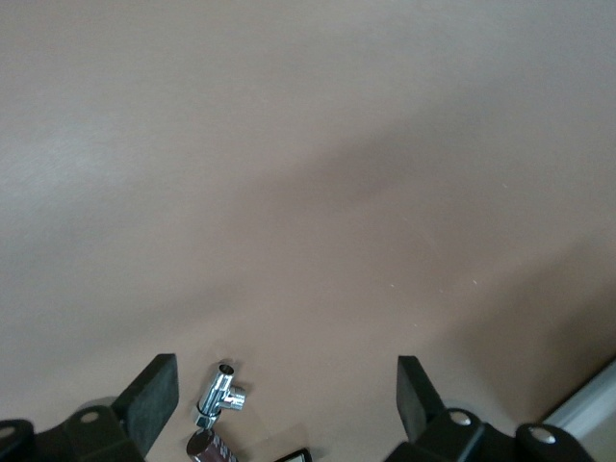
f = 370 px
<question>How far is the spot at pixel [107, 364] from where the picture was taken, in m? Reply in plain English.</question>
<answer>It's about 0.329 m away.</answer>
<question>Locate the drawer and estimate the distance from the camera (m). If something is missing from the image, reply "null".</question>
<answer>null</answer>
